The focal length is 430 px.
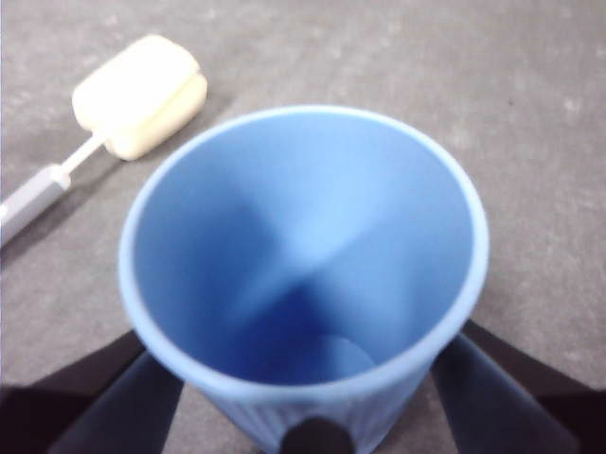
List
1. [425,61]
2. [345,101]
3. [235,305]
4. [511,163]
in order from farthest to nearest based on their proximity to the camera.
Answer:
[425,61] > [345,101] > [511,163] > [235,305]

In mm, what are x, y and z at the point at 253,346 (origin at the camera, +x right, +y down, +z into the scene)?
(-20, 43, 152)

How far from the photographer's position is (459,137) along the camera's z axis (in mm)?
273

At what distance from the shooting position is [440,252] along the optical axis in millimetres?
100

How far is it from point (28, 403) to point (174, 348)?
21 mm

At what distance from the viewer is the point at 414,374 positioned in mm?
71

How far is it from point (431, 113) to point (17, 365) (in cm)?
27.3

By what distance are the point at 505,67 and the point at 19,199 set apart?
336 millimetres

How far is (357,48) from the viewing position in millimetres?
362

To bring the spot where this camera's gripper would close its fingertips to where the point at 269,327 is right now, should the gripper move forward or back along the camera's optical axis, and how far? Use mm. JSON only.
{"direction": "forward", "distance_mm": 22}

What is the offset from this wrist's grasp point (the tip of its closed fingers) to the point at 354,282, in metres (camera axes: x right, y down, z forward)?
(0.015, -0.007, 0.012)

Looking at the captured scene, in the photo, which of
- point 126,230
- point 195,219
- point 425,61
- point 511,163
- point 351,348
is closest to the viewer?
point 126,230

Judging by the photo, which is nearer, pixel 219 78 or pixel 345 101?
pixel 345 101

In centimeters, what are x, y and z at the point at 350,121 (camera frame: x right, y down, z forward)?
(1.0, -2.6, 10.7)

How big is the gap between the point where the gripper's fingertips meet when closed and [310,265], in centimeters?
1.7

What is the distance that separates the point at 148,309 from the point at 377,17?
39.5 centimetres

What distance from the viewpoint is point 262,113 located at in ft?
0.36

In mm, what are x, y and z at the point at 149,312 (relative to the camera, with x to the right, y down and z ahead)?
(-29, 16, 77)

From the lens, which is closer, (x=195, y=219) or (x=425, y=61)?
(x=195, y=219)

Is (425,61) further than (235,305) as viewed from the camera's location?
Yes

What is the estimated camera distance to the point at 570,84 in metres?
0.30

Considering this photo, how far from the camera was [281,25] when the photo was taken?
402mm

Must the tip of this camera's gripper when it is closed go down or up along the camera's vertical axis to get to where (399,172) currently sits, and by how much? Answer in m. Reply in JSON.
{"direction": "up", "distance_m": 0.039}

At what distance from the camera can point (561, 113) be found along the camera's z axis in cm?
28.3

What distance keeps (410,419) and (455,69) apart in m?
0.27

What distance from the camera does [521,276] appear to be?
7.95 inches

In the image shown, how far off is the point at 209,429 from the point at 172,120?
7.62 inches
